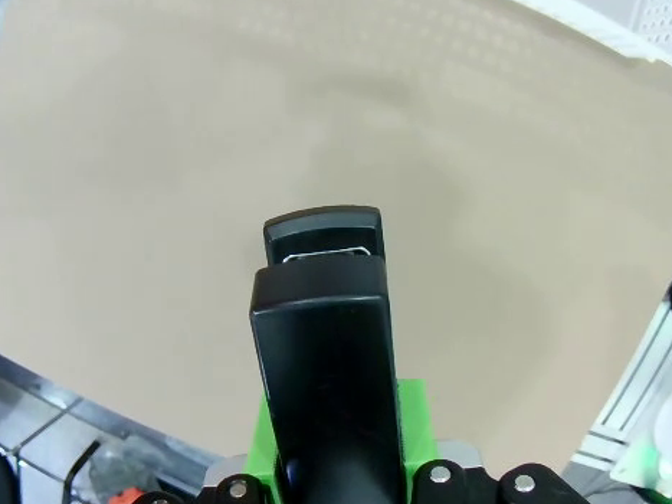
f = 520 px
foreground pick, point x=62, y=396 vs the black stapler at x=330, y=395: the black stapler at x=330, y=395
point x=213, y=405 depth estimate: 16.9 inches
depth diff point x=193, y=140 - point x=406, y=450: 10.1 inches
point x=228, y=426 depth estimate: 17.1 inches
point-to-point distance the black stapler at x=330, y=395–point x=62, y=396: 68.8 inches
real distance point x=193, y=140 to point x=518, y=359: 11.9 inches
